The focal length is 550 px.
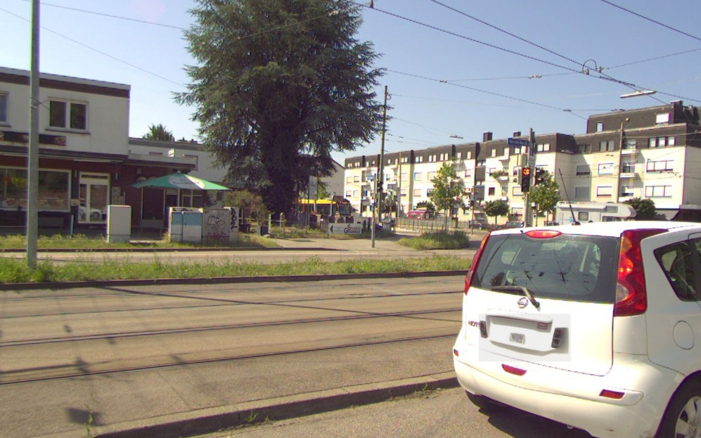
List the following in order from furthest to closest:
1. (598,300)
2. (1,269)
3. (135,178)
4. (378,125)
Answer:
(378,125)
(135,178)
(1,269)
(598,300)

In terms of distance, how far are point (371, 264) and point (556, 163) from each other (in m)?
66.8

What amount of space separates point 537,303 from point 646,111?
76.3 meters

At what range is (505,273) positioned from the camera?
447 centimetres

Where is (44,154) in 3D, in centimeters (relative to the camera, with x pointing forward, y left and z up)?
(2600, 1491, 300)

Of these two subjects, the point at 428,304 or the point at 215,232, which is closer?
the point at 428,304

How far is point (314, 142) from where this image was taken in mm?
36093

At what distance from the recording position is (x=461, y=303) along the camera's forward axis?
4.31 m

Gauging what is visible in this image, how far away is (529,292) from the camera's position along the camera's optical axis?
3695 mm

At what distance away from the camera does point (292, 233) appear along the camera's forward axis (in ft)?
92.7

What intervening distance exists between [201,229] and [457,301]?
1943cm

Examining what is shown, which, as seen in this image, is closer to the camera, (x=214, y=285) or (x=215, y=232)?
(x=214, y=285)

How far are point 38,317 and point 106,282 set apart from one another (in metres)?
3.03

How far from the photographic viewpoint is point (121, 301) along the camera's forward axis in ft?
26.9

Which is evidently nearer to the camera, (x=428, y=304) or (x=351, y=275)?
(x=428, y=304)

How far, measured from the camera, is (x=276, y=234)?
27.3 meters

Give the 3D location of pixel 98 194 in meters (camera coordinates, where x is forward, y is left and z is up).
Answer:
(31.85, 14.96, 1.42)

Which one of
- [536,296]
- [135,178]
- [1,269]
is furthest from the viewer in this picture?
[135,178]

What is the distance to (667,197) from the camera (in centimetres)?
6484

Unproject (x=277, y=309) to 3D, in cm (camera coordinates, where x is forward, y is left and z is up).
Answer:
(810, 109, -129)

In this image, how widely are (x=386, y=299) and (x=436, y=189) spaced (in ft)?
225

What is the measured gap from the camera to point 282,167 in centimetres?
3798

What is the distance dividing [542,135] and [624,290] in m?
76.1
